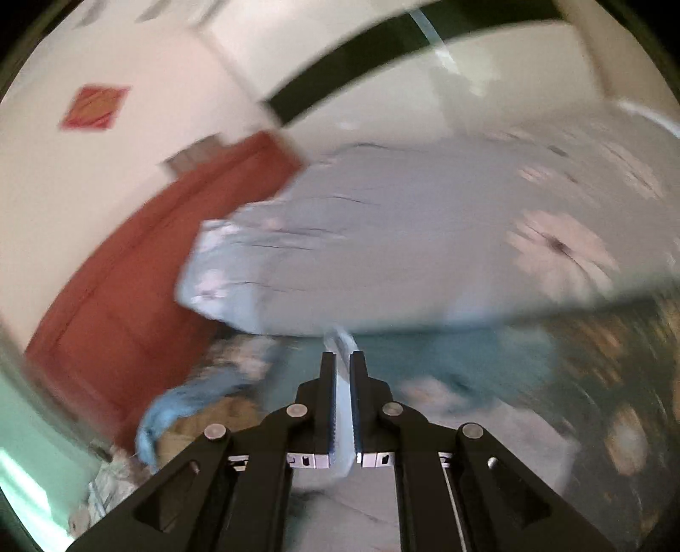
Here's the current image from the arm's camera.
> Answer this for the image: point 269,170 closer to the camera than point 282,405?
No.
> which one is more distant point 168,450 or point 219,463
Point 168,450.
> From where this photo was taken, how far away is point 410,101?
Around 45.5 inches.
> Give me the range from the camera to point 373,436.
Around 2.9 inches.
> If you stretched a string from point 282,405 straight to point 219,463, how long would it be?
Around 19.5 inches.
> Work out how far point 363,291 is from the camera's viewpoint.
Around 21.0 inches.
